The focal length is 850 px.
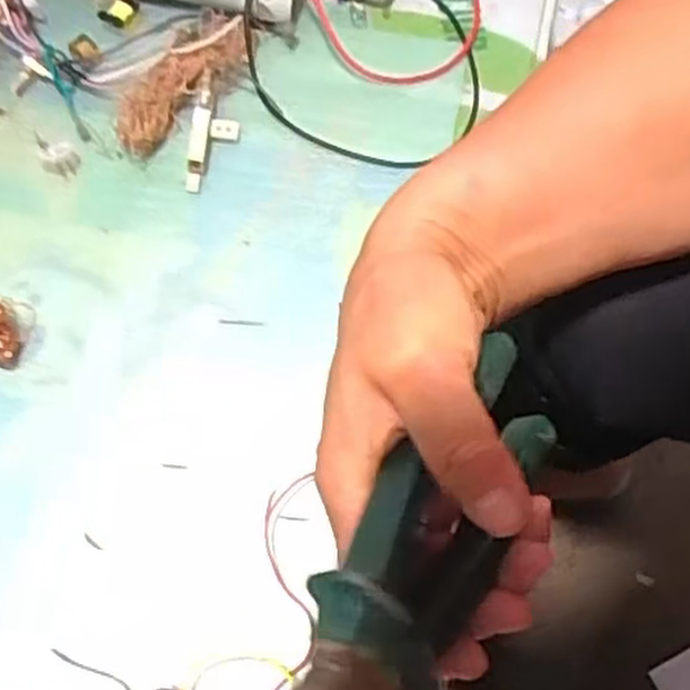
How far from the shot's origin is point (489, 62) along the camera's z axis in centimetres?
61.8

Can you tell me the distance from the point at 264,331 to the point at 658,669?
0.47 m

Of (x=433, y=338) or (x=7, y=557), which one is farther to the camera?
(x=7, y=557)

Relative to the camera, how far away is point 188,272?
1.779 ft

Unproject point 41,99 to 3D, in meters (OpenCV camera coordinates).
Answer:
(-0.201, -0.159, 0.591)

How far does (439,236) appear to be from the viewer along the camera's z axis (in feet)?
0.98

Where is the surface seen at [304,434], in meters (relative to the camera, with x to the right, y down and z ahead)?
(-0.024, 0.053, 0.493)

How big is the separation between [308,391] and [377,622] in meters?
0.29

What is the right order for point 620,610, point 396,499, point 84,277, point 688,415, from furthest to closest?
1. point 620,610
2. point 84,277
3. point 688,415
4. point 396,499

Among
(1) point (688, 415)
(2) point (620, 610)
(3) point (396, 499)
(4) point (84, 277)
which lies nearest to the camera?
(3) point (396, 499)

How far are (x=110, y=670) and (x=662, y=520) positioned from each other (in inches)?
20.15

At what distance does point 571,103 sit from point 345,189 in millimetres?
253

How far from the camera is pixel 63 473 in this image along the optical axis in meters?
0.49

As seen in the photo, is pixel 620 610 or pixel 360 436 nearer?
pixel 360 436

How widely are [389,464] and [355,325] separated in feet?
0.15

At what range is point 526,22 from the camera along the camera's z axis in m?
0.66

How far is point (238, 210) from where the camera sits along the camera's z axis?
56.0 cm

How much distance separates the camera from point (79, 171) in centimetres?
57.2

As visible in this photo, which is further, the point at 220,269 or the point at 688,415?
the point at 220,269

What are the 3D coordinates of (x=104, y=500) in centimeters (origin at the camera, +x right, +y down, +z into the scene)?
(-13.8, 9.0, 48.0)

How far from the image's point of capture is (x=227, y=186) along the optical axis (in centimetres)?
56.9

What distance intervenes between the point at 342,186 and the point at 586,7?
16.02 inches

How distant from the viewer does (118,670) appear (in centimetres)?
44.4
